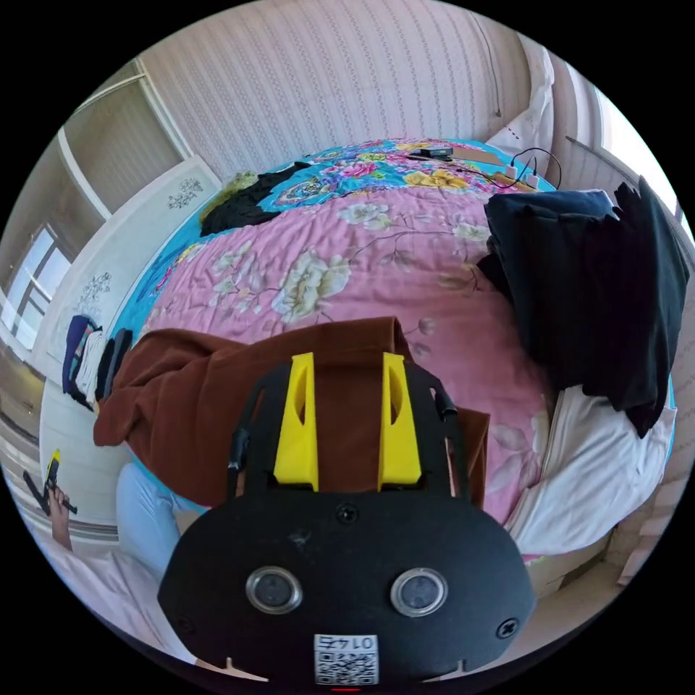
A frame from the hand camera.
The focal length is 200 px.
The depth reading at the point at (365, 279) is 35 centimetres.
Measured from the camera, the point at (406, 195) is 47 centimetres away.
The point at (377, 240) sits 39 centimetres from the camera.
